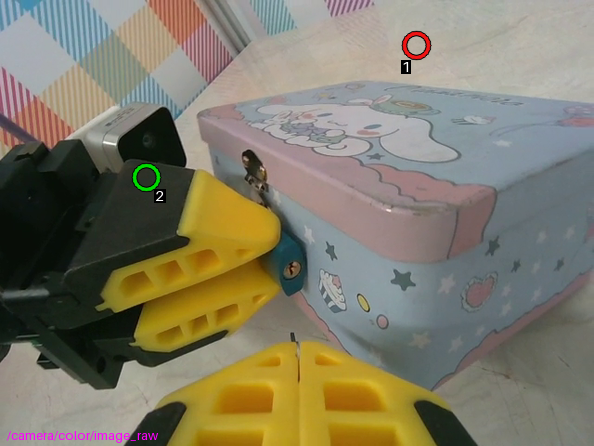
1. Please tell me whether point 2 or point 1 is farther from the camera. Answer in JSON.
{"answer": "point 1"}
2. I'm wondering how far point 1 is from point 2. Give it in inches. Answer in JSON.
{"answer_in": 14.2}
